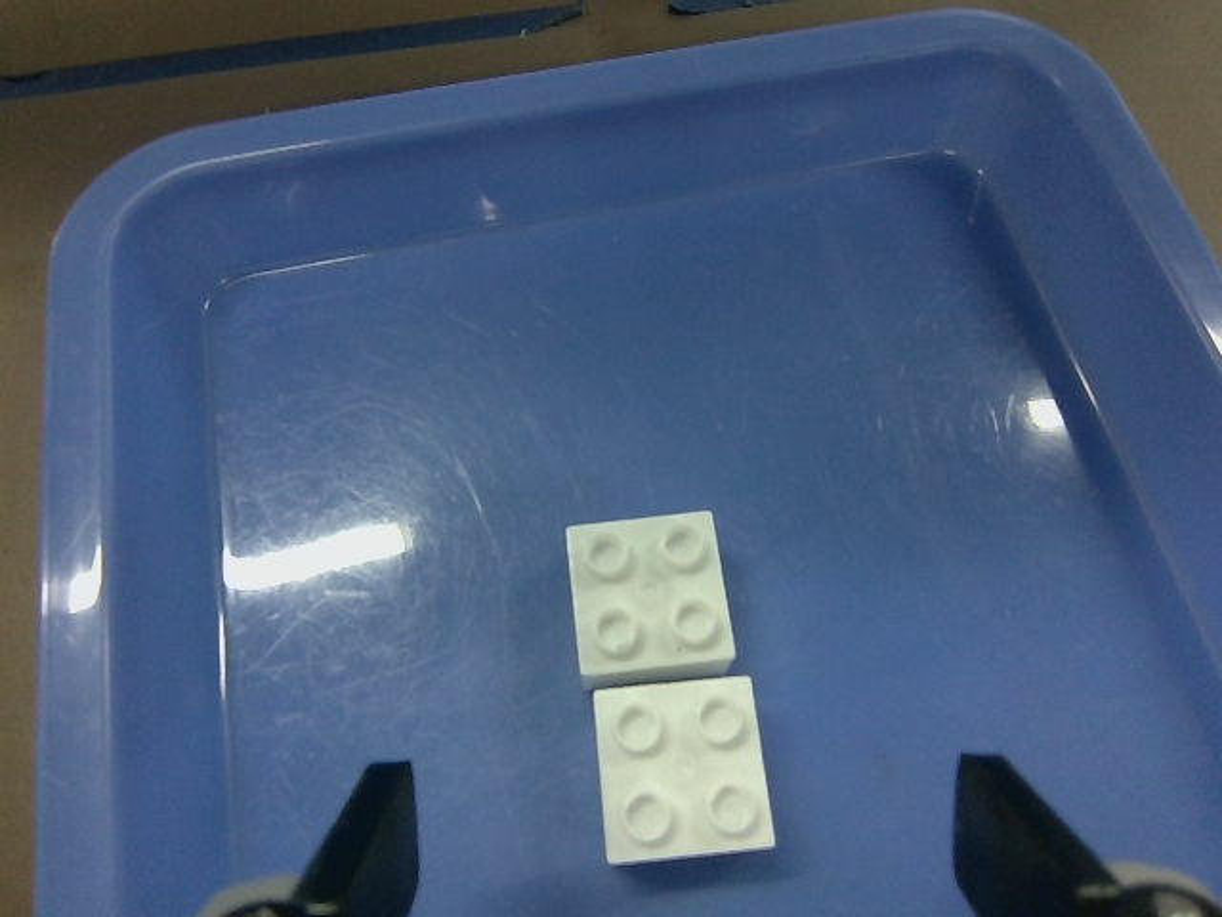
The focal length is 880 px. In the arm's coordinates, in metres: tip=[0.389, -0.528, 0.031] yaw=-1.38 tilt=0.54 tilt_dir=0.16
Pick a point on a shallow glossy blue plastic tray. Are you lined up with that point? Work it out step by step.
Shallow glossy blue plastic tray: pixel (863, 291)
Where the gripper would land: (679, 788)
Gap right in the image ≈ 0.055 m
Gap up in the image ≈ 0.126 m
Image right, in the arm's axes = (cos(yaw), sin(yaw)) = (cos(-1.38), sin(-1.38)) = (0.190, -0.982)
Image up, in the arm's axes = (-sin(yaw), cos(yaw)) = (0.982, 0.190)
Move = gap right × image right + gap up × image up = 0.055 × (0.190, -0.982) + 0.126 × (0.982, 0.190) = (0.134, -0.030) m
Target = tip + move = (0.389, -0.528) + (0.134, -0.030) = (0.523, -0.558) m
Length of the move = √(0.134² + (-0.030)²) = 0.137 m
Lined up (within 0.02 m)? 0.137 ≥ 0.02, so no
